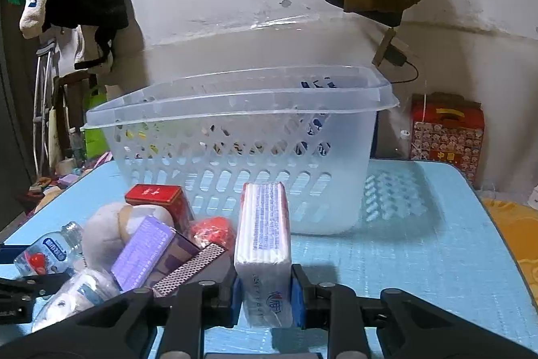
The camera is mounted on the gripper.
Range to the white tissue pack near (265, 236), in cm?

That's 12.5 cm.

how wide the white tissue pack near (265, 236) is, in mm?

I'd estimate 22 mm.

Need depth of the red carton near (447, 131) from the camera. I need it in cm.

Estimated at 83.2 cm.

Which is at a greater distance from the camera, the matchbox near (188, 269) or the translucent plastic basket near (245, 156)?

That's the translucent plastic basket.

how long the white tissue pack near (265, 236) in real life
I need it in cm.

About 7.1 cm.

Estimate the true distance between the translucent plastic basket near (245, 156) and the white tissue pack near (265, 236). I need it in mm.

Just about 115 mm.

